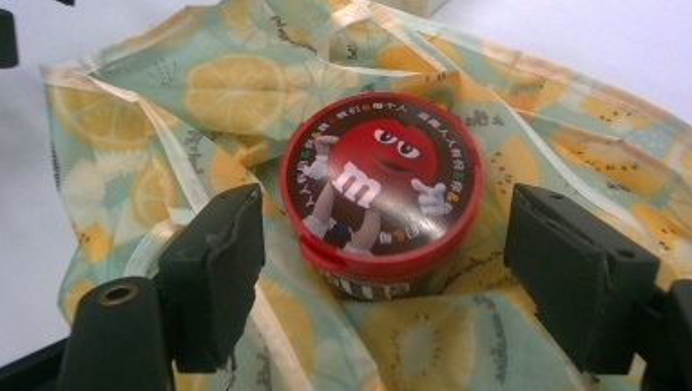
The spot at (370, 216) has a depth from the camera of twelve centimetres.
The vector from the jar seen at (381, 192) to the spot at (339, 58) has a length of ten centimetres.
Comparing the spot at (410, 243) with the spot at (624, 169), the nearer to the camera is the spot at (410, 243).
The real-world distance between the spot at (609, 178) and the spot at (346, 0) is approximately fourteen centimetres.
